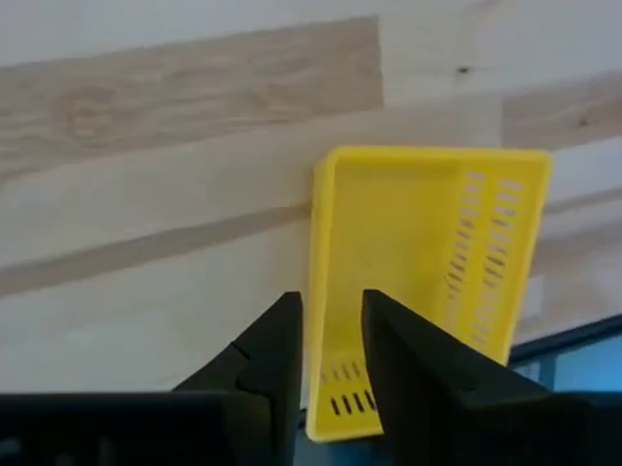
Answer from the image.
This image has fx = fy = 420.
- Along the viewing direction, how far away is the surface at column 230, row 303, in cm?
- 25 cm
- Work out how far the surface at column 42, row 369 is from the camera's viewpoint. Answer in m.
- 0.23 m
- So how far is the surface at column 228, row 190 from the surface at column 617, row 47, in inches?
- 10 in
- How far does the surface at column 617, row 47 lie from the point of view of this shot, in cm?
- 26 cm
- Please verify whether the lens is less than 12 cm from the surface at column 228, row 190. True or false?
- False
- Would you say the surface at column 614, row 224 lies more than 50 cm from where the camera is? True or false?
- False
